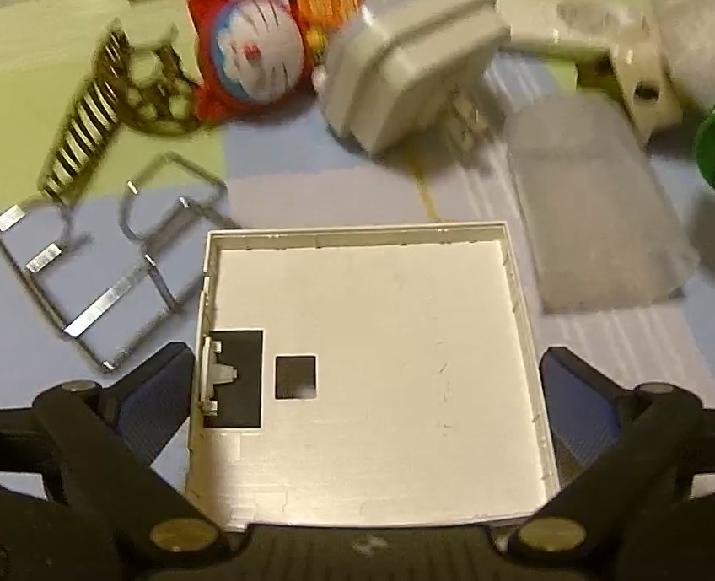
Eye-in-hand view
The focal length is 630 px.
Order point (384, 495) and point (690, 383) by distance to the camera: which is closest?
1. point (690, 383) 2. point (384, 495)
2
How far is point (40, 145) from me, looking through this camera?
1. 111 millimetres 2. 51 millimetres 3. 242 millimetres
3
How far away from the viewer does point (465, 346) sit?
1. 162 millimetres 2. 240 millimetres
1
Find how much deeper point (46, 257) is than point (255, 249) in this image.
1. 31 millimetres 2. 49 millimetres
1
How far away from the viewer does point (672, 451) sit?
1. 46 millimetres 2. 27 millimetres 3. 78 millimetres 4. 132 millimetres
3
